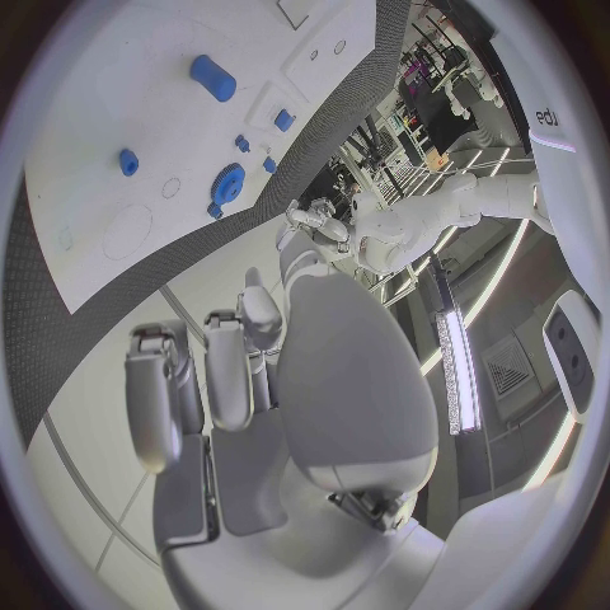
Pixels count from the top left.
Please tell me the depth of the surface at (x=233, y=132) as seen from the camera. Around 17 centimetres
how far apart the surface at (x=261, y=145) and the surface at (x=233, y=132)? Around 8 centimetres
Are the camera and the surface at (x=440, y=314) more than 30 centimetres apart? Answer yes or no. Yes
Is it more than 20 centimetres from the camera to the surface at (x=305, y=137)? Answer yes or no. Yes
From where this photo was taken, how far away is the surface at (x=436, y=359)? Around 133 centimetres
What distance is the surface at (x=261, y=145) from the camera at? Around 23 centimetres
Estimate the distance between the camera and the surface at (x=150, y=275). Around 23 centimetres
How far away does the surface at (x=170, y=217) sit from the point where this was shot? Around 18 centimetres
